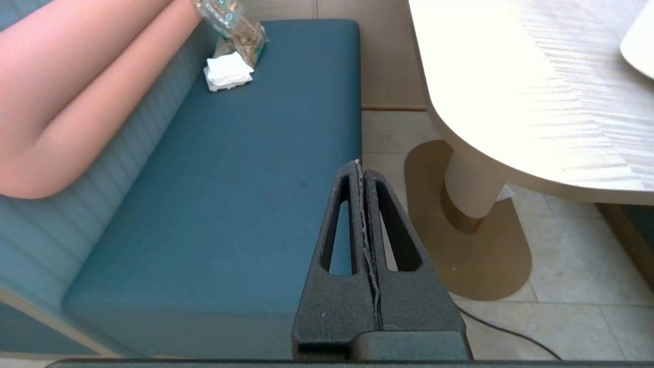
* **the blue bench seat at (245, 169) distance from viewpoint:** 0.778 m
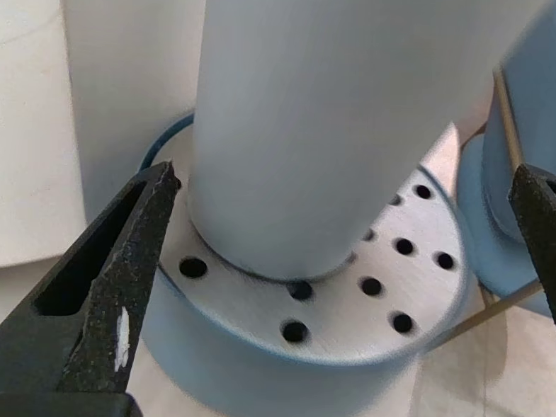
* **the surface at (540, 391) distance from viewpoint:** 1.047 m
